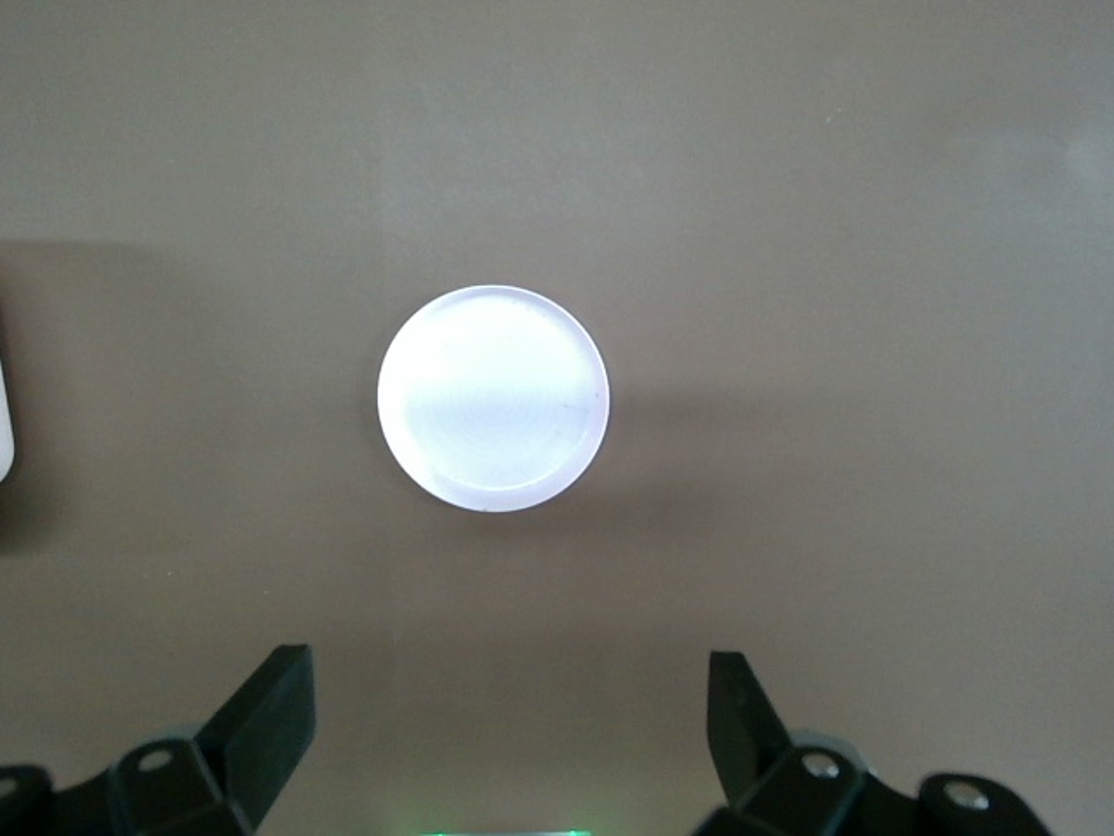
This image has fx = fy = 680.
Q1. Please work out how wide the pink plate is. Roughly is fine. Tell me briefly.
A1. Somewhere near 19 cm.

